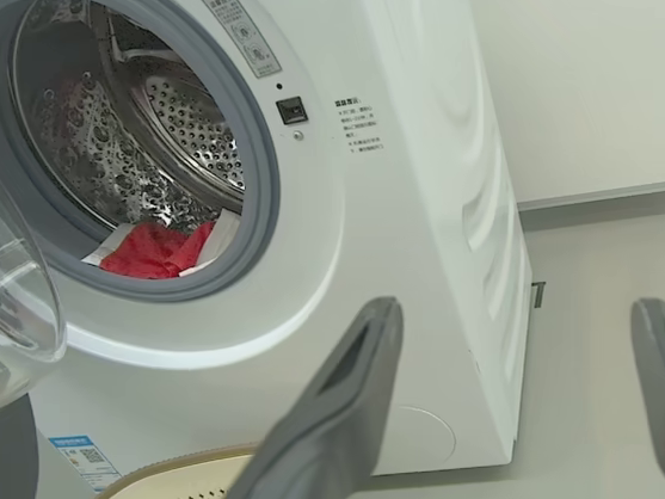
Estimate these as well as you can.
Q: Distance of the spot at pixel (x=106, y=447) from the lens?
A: 78.2 centimeters
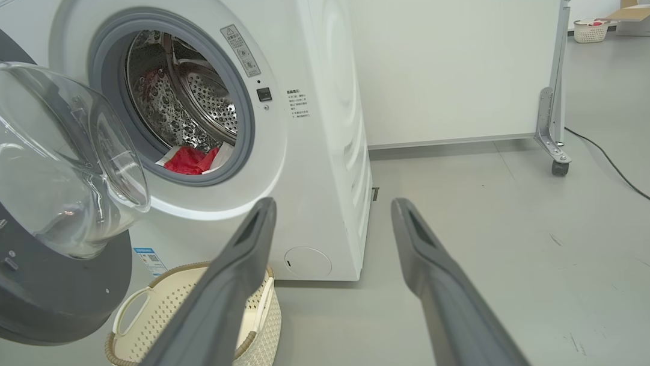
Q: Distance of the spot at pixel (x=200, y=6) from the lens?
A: 39.4 centimeters
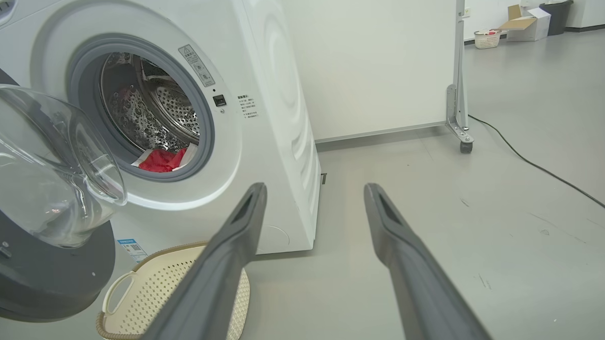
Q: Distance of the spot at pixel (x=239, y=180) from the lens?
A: 54.5 centimeters
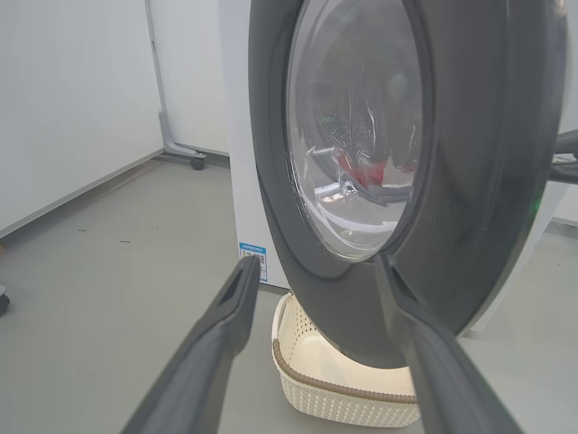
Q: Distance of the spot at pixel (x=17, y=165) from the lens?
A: 78.9 centimeters
